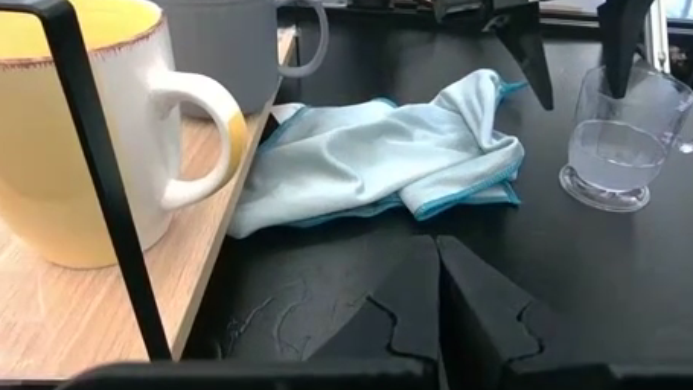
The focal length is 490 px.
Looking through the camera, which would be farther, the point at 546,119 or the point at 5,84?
the point at 546,119

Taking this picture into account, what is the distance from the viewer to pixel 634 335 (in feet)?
0.851

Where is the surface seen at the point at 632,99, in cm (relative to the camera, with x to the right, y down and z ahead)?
(19.1, -6.3, 31.0)

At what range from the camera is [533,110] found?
476 millimetres

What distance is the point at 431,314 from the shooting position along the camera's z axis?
70 mm

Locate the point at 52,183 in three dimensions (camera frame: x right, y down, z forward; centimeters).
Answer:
(-11.0, -0.4, 19.5)

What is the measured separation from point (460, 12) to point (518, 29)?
41mm

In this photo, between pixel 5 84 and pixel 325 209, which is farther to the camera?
pixel 325 209

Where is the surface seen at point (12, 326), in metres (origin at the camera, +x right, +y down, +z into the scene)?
(-0.133, 0.053, 0.211)

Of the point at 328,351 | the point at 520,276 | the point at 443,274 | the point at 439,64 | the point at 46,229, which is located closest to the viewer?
the point at 328,351

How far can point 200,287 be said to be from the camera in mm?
240

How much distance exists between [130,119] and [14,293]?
0.323ft

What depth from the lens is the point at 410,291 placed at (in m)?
0.078

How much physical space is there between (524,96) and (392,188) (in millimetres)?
248

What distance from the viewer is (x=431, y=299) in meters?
0.075

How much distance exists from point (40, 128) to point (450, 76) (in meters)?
0.437

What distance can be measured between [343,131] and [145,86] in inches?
6.87

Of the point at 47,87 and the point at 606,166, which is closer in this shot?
the point at 47,87

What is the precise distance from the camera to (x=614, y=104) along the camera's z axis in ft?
1.033

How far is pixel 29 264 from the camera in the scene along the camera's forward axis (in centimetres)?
23.9

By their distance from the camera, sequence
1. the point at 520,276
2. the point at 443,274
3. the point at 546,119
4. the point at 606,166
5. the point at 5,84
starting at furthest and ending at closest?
1. the point at 546,119
2. the point at 606,166
3. the point at 520,276
4. the point at 5,84
5. the point at 443,274

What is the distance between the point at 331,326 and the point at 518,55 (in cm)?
21.5

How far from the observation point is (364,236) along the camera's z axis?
0.324 metres
